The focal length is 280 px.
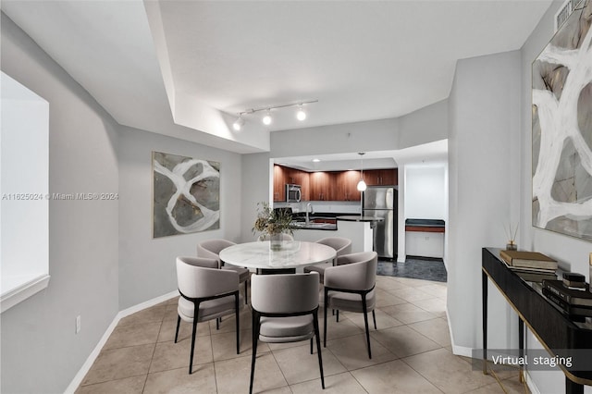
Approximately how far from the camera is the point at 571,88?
149cm

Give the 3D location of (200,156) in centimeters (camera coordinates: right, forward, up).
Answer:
(-152, 443, 64)

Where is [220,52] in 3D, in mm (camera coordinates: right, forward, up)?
(-635, 2350, 1220)

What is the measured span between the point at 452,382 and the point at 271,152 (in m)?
4.19

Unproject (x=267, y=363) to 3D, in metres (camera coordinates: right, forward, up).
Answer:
(-0.24, 2.38, -1.43)

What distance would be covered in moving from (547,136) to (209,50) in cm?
251

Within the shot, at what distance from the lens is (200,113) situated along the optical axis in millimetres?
3584

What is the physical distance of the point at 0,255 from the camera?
1.73 metres

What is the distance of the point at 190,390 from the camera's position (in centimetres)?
206

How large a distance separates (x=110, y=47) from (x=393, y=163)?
5.66 m

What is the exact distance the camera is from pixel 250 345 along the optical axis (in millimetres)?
2670

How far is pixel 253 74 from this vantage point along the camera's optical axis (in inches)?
110

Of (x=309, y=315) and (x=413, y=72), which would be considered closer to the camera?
(x=309, y=315)

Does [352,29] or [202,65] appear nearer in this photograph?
[352,29]

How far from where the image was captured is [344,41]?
2.18 metres

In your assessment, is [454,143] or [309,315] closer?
[309,315]

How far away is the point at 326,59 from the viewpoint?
98.1 inches

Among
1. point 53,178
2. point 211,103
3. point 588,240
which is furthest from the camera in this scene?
point 211,103

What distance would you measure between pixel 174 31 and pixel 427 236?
6.28m

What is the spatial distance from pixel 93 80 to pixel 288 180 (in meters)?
4.58

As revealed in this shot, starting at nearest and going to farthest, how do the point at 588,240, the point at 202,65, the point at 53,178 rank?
the point at 588,240, the point at 53,178, the point at 202,65

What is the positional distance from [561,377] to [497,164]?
154 centimetres

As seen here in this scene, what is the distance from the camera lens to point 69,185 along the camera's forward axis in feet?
7.00
